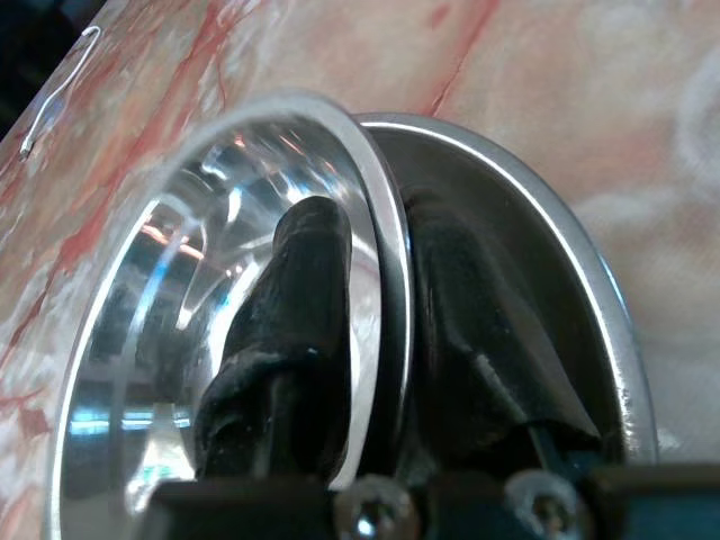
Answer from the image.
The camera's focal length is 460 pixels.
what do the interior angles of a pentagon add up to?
The interior angles of a pentagon add up to 540 degrees.
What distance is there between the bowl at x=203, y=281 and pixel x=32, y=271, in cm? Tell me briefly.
Looks like 29.2 cm.
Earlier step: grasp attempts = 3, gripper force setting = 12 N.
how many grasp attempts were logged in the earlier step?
There were 3 grasp attempts logged.
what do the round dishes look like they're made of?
Shiny metal, likely stainless steel
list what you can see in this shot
Two shiny round bowls, a pair of gripper fingers, a marbled surface and a thin white cord-like item at the upper left.
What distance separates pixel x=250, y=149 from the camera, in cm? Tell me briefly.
Pixel x=250, y=149 sits about 13.6 cm away.
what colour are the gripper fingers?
The gripper fingers are black.
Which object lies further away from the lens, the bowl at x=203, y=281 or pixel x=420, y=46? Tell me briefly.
pixel x=420, y=46
